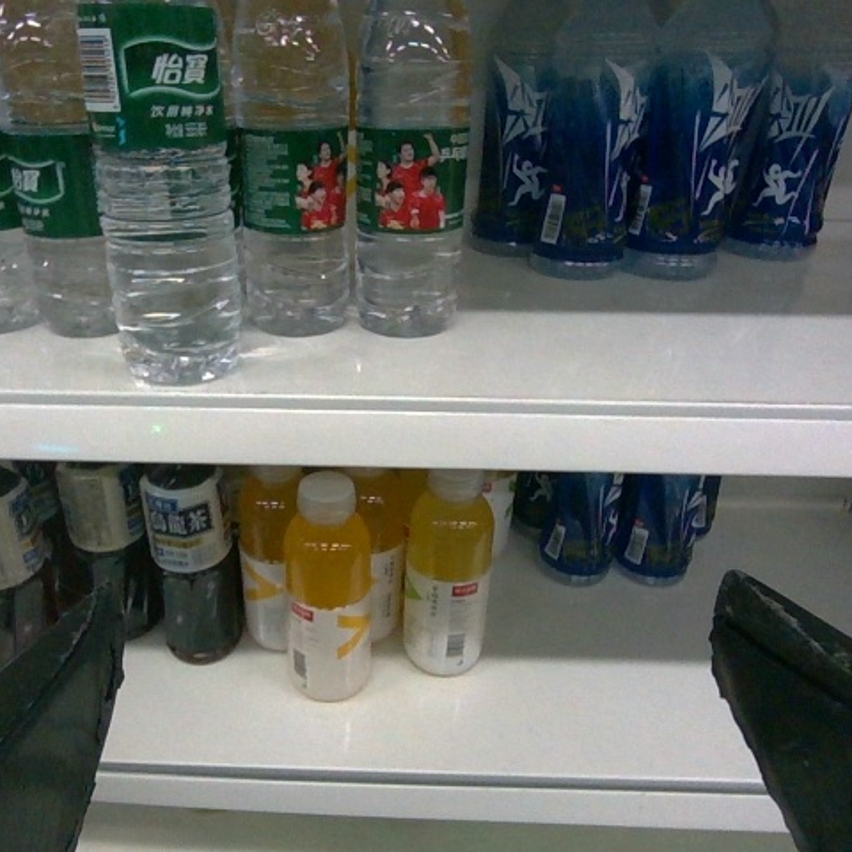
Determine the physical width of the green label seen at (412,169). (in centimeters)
~5.7 cm.
